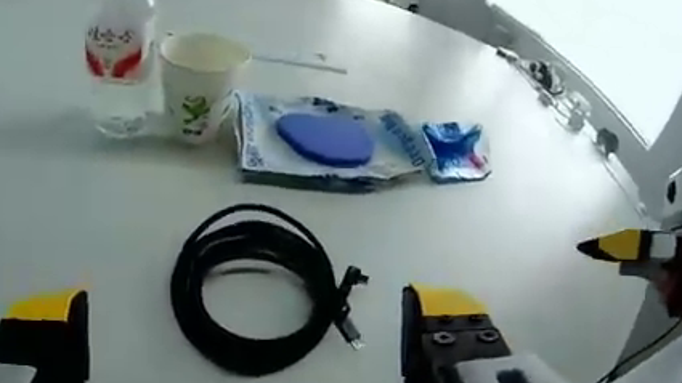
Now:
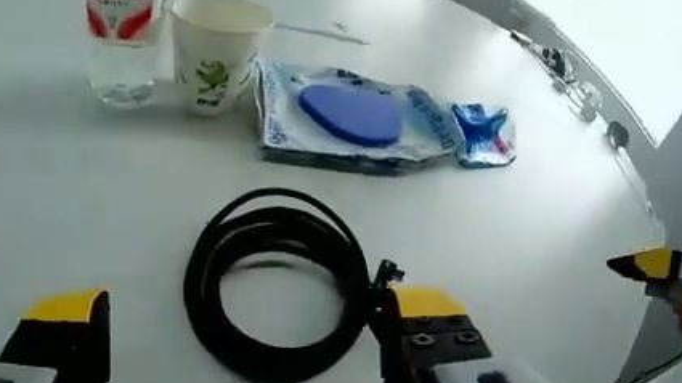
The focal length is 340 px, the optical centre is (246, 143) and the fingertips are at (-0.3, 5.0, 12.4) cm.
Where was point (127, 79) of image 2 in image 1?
[121, 112]
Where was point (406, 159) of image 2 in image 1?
[376, 177]
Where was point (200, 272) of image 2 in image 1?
[184, 278]
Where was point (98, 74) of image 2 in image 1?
[96, 108]
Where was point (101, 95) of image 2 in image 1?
[99, 126]
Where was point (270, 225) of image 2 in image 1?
[246, 237]
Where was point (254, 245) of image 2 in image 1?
[231, 254]
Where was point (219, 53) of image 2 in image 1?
[201, 89]
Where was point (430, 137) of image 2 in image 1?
[402, 156]
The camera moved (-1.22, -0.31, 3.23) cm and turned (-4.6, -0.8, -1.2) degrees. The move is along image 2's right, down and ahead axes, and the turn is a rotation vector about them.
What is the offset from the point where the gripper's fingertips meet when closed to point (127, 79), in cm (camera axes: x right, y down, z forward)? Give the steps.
Match in image 1: (121, 112)
Lens distortion: small
Without the rotation = (121, 112) rotated by (4.6, 0.8, 1.2) degrees = (126, 82)
Disparity in y = 82 − 79 = 3 px, too small to triangulate
Depth by eye ≈ 22.9 cm
Right of the camera ≈ -8.5 cm
Down from the camera ≈ -4.6 cm
Offset = (right, down, depth) − fingertips = (-8.5, -4.6, 22.9) − (-0.3, 5.0, 12.4) = (-8.2, -9.6, 10.5) cm
Would the fingertips close on that exact spot? no
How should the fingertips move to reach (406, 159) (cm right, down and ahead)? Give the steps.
Match in image 1: (376, 177)
Lens distortion: too large to triangulate
Depth by eye ≈ 26.8 cm
Right of the camera ≈ 13.8 cm
Down from the camera ≈ 1.3 cm
Offset = (right, down, depth) − fingertips = (13.8, 1.3, 26.8) − (-0.3, 5.0, 12.4) = (14.1, -3.7, 14.4) cm
Would the fingertips close on that exact spot? no
